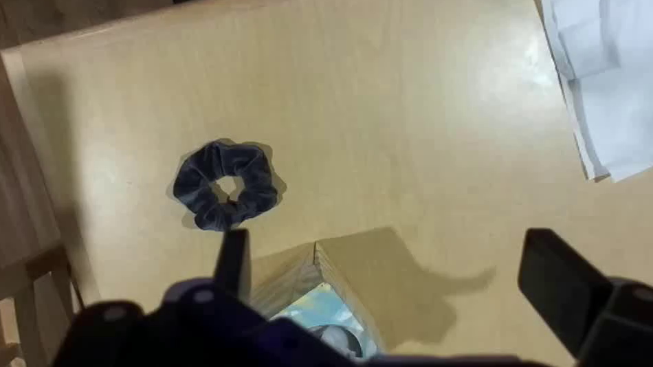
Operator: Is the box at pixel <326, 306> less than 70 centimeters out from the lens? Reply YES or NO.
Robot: YES
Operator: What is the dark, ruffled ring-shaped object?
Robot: It is a hair scrunchie.
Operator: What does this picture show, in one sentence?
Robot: It shows a gripper's view of a pale wooden table holding a dark fabric ring, a wooden-sided box and some white sheets.
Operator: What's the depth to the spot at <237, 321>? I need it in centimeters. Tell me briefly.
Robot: Depth: 10.4 centimeters.
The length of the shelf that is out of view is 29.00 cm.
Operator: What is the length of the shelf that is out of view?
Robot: 29.00 cm
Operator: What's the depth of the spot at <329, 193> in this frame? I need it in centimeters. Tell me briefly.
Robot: Around 53.5 centimeters.
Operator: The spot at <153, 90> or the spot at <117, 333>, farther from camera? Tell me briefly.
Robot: Probably the spot at <153, 90>.
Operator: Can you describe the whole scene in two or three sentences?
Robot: A light wooden tabletop is seen from above, with a dark scrunchie lying on it and some white sheets near the upper right corner. A wooden-sided box with a pale blue and yellow interior sits near the bottom, casting a shadow. Black gripper parts show along the bottom edge.
